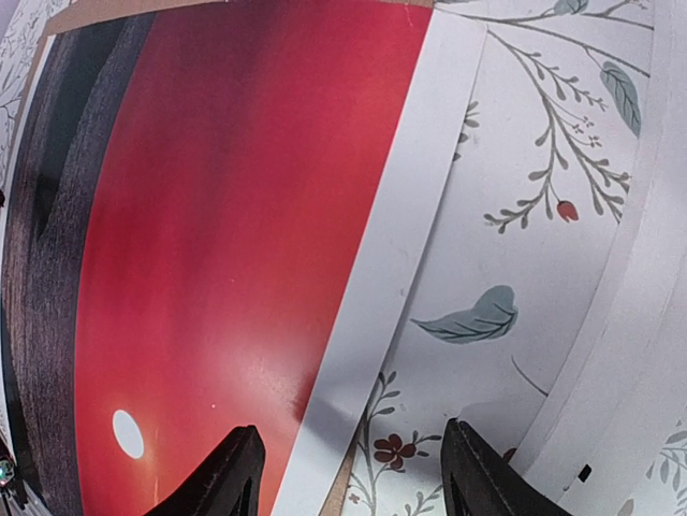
Question: Check which of the spot at (388, 313) and the spot at (151, 407) is farther from the camera.
Answer: spot at (151, 407)

Question: If I'm looking through this camera, how far away is the spot at (31, 209)? Measure in centimeters. Just the number.
Answer: 17.1

Question: Of the spot at (557, 397) and the spot at (274, 225), which has the smaller depth?
Answer: spot at (557, 397)

Question: What's the distance from my viewpoint to the spot at (507, 15)? Measure in centimeters. Just the number.
Answer: 8.7

Question: Find the distance between the spot at (342, 181) and the camera. Measure in centimeters. Just the number.
Answer: 10.3

